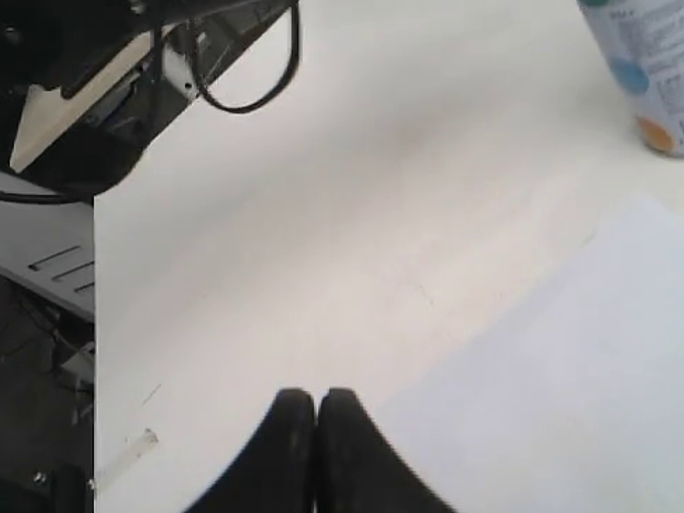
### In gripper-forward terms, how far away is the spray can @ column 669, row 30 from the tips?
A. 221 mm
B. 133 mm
A.

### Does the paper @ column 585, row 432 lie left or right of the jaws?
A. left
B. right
B.

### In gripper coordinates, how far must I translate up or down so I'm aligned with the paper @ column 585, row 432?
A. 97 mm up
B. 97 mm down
B.

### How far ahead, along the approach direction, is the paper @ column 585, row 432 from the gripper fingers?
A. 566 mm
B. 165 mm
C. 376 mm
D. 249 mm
B.

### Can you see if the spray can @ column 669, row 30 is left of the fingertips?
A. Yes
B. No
B.

